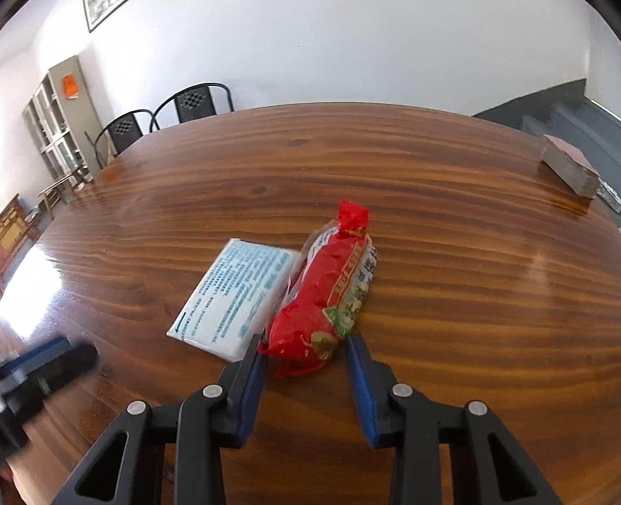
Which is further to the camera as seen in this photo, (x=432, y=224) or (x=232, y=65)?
(x=232, y=65)

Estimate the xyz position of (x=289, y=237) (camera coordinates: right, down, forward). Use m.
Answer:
(-0.015, -0.011, 0.191)

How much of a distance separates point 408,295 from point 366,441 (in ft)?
0.28

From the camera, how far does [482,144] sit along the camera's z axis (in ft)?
0.96

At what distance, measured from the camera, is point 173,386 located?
0.12 metres

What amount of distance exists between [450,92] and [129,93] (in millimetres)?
2502

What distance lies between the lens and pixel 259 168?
0.27m

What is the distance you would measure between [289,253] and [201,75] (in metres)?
1.96

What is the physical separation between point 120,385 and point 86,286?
0.13 m

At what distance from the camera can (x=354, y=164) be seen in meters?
0.26

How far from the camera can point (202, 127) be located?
0.45 meters

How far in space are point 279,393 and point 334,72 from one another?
1642 millimetres

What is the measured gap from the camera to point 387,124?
34.0 cm

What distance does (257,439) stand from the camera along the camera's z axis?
0.324ft

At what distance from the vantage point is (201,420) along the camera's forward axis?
5.8 centimetres

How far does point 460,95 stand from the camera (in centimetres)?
114.7

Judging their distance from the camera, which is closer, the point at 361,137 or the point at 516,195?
the point at 516,195

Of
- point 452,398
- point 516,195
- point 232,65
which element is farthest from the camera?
point 232,65

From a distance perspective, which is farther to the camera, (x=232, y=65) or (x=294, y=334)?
(x=232, y=65)

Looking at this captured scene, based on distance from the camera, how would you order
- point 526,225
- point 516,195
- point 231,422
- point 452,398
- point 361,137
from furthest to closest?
point 361,137
point 516,195
point 526,225
point 452,398
point 231,422

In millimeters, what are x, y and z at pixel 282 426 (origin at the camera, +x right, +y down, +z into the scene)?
(-13, 81, 103)

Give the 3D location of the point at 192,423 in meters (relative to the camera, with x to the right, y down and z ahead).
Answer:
(-0.033, 0.047, 0.056)

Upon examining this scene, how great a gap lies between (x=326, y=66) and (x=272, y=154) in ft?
4.57
